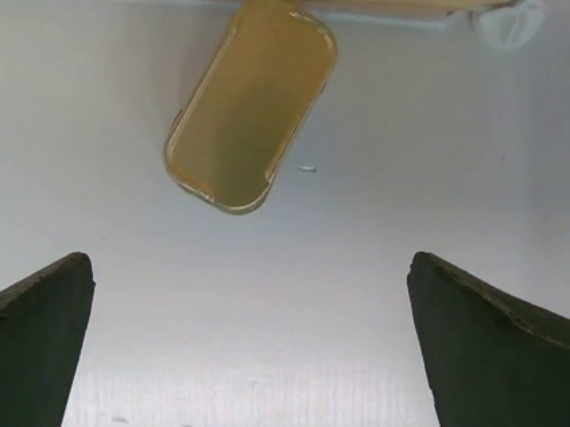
**Are my fingertips within 20 cm of the gold tin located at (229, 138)? True or false?**
True

